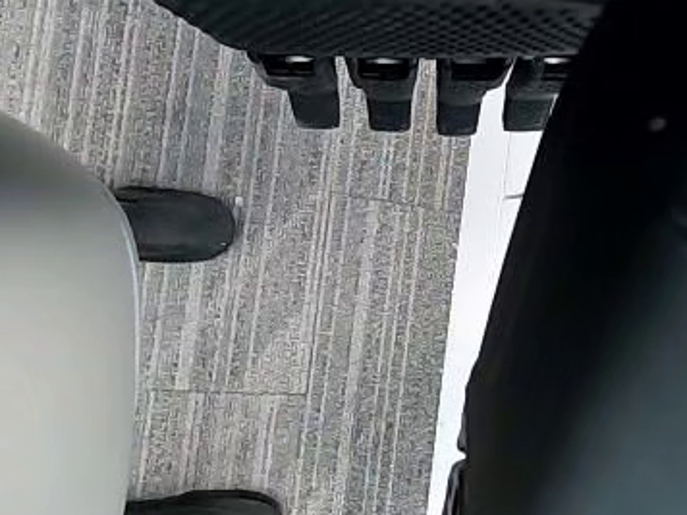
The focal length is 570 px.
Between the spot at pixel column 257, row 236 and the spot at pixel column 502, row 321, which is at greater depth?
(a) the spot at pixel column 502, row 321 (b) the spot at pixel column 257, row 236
(b) the spot at pixel column 257, row 236
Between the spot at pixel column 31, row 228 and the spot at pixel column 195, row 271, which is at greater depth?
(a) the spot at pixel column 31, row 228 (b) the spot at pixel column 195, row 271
(b) the spot at pixel column 195, row 271
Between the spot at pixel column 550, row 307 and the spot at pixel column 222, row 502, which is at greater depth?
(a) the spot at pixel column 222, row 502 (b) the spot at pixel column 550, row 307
(a) the spot at pixel column 222, row 502
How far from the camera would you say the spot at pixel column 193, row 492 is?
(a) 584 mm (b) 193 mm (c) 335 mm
(a) 584 mm
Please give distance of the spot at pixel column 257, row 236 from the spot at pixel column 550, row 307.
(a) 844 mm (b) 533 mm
(b) 533 mm
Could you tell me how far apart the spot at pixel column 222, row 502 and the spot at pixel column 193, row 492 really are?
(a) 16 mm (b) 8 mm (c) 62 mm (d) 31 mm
(d) 31 mm
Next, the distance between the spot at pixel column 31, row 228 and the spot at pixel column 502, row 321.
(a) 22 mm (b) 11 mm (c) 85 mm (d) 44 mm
(c) 85 mm
